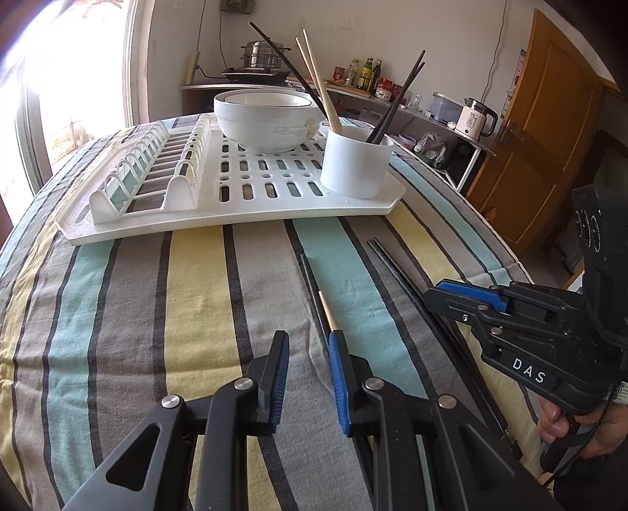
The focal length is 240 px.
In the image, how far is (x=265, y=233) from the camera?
19.4 centimetres

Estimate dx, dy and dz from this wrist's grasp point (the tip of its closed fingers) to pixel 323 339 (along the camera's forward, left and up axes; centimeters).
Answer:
(1.2, -0.8, -0.4)

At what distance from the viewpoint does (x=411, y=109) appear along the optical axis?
1.090 metres

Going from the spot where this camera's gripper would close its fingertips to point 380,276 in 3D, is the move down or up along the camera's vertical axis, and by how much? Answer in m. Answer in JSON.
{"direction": "up", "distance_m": 0.033}

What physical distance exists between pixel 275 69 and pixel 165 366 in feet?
4.928

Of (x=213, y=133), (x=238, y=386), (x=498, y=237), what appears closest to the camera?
(x=238, y=386)

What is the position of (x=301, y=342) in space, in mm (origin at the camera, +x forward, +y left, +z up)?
(139, 6, -40)

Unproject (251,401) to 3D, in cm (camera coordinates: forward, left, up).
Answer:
(6.9, 2.0, -4.1)

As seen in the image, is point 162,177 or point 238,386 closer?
point 238,386

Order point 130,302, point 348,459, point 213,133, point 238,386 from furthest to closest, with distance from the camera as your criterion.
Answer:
1. point 213,133
2. point 130,302
3. point 348,459
4. point 238,386

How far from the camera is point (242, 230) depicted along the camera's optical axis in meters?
0.192

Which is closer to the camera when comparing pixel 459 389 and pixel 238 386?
pixel 238 386

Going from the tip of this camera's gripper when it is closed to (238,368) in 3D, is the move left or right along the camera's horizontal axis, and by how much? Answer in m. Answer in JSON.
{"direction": "left", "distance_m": 0.040}

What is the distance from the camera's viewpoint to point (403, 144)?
1327 mm

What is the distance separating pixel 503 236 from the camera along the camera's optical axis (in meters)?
1.389

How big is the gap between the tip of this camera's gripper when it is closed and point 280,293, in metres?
0.041

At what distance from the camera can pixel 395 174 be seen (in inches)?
13.08

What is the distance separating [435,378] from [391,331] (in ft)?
0.152

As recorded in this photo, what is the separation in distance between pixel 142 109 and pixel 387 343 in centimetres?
149.5

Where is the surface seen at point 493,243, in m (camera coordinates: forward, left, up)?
(0.273, -0.263, 0.046)

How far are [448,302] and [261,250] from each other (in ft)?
0.464

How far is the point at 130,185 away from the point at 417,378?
1.032ft

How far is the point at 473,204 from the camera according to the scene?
4.229ft

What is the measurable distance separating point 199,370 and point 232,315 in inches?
1.60

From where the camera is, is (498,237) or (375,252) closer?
(375,252)

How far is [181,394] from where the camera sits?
0.343 ft

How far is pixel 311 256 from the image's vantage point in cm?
18.6
